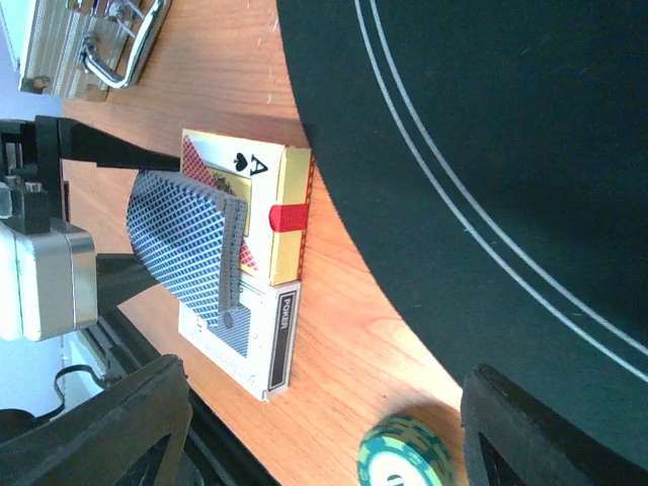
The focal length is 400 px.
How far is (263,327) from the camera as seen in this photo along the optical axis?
19.7 centimetres

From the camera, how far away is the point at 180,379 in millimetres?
89

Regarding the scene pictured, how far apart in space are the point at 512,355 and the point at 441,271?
37mm

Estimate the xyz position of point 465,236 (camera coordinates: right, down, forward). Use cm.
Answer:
(5.0, -0.2, 14.0)

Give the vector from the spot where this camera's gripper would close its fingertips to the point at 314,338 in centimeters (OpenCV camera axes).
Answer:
(-0.6, 1.5, 10.6)

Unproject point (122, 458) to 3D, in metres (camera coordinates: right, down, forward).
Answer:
(-0.034, 0.036, 0.065)

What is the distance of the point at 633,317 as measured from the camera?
10.9 centimetres

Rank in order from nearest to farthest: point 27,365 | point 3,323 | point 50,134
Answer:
point 3,323 < point 50,134 < point 27,365

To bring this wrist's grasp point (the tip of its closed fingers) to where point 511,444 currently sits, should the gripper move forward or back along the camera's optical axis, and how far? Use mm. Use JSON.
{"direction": "back", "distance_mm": 27}

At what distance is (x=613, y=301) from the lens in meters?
0.11

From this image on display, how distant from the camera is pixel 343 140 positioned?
173mm

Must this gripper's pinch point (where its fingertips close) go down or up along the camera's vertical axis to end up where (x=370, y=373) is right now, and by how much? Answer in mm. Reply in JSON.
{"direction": "down", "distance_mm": 25}

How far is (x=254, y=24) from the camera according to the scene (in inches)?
8.17

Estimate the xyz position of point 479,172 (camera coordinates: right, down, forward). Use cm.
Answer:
(5.2, -2.4, 13.4)

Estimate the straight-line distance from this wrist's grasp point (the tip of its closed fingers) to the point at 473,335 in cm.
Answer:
7.0

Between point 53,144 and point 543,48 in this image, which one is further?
point 53,144

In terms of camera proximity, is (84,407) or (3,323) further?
(3,323)

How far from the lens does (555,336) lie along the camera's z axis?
12.3 centimetres

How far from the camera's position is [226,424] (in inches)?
10.65

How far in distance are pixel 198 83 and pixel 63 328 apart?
6.53 inches

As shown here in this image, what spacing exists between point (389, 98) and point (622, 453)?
138mm

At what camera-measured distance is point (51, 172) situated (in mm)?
191

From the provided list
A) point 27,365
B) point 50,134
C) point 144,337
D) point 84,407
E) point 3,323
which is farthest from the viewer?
point 27,365

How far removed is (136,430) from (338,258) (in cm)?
12.4

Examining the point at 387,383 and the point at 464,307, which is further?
the point at 387,383

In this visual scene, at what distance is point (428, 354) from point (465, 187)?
0.07 meters

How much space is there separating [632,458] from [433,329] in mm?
67
